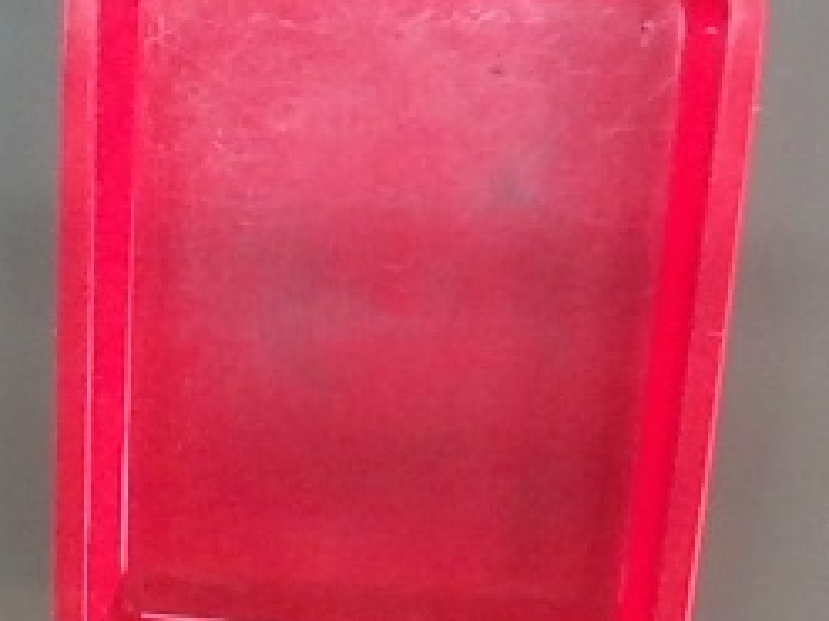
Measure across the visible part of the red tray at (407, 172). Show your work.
Actual span ≈ 26.1 cm
Edge pixels: (63, 285), (722, 331)
Span in pixels = sqrt((722 - 63)^2 + (331 - 285)^2) = 661 px
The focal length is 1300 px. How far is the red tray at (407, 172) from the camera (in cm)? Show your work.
Distance = focal length * actual span / span in pixels = 1300 * 26.1 / 661 = 51.3 cm
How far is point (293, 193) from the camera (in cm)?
53.1
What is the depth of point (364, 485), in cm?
55.6
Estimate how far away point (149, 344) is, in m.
0.545
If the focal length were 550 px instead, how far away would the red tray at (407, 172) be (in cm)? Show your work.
Distance = focal length * actual span / span in pixels = 550 * 26.1 / 661 = 21.7 cm
